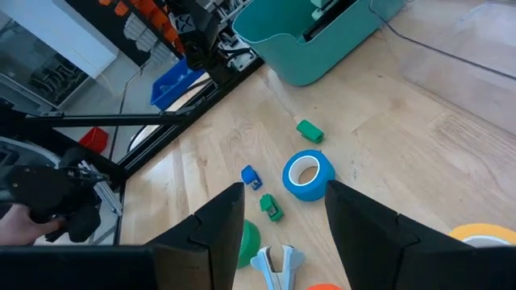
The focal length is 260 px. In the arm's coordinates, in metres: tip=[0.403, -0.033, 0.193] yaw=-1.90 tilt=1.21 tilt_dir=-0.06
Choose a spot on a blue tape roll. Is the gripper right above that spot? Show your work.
Blue tape roll: pixel (309, 192)
Spot straight below the gripper: below the picture
Offset right in the picture ≈ -0.059 m
Offset up in the picture ≈ 0.113 m
Picture right, in the arm's axes = (cos(yaw), sin(yaw)) = (cos(-1.90), sin(-1.90)) = (-0.323, -0.946)
Picture up, in the arm's axes = (-sin(yaw), cos(yaw)) = (0.946, -0.323)
Move = offset right × picture right + offset up × picture up = -0.059 × (-0.323, -0.946) + 0.113 × (0.946, -0.323) = (0.126, 0.019) m
Target = tip + move = (0.403, -0.033) + (0.126, 0.019) = (0.529, -0.014) m
Distance to move = √(0.126² + 0.019²) = 0.127 m
Lined up (within 0.02 m)? 0.127 ≥ 0.02, so no
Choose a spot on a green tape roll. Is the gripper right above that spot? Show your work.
Green tape roll: pixel (250, 245)
Spot straight below the gripper: below the picture
Offset right in the picture ≈ -0.146 m
Offset up in the picture ≈ 0.072 m
Picture right, in the arm's axes = (cos(yaw), sin(yaw)) = (cos(-1.90), sin(-1.90)) = (-0.323, -0.946)
Picture up, in the arm's axes = (-sin(yaw), cos(yaw)) = (0.946, -0.323)
Move = offset right × picture right + offset up × picture up = -0.146 × (-0.323, -0.946) + 0.072 × (0.946, -0.323) = (0.115, 0.115) m
Target = tip + move = (0.403, -0.033) + (0.115, 0.115) = (0.518, 0.082) m
Distance to move = √(0.115² + 0.115²) = 0.163 m
Lined up (within 0.02 m)? 0.163 ≥ 0.02, so no
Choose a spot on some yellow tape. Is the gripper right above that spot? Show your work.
Yellow tape: pixel (470, 232)
Spot straight below the gripper: below the picture
Offset right in the picture ≈ 0.068 m
Offset up in the picture ≈ 0.031 m
Picture right, in the arm's axes = (cos(yaw), sin(yaw)) = (cos(-1.90), sin(-1.90)) = (-0.323, -0.946)
Picture up, in the arm's axes = (-sin(yaw), cos(yaw)) = (0.946, -0.323)
Move = offset right × picture right + offset up × picture up = 0.068 × (-0.323, -0.946) + 0.031 × (0.946, -0.323) = (0.007, -0.074) m
Target = tip + move = (0.403, -0.033) + (0.007, -0.074) = (0.410, -0.107) m
Distance to move = √(0.007² + (-0.074)²) = 0.074 m
Lined up (within 0.02 m)? 0.074 ≥ 0.02, so no
